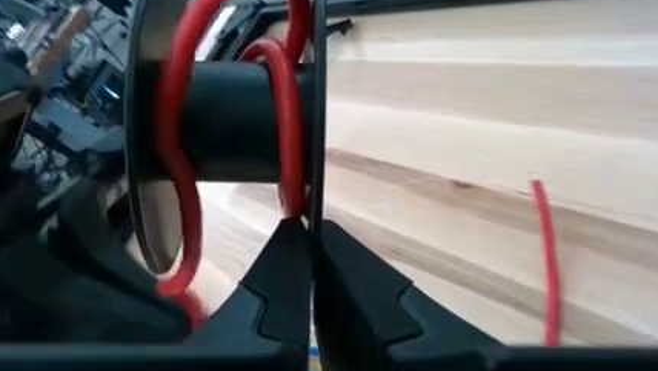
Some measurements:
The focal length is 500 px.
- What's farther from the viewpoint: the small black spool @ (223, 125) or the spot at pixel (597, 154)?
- The spot at pixel (597, 154)
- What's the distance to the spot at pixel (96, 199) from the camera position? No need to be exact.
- ~200 mm
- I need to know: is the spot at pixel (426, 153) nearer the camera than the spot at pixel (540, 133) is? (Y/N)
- N
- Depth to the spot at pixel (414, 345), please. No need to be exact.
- ~59 mm
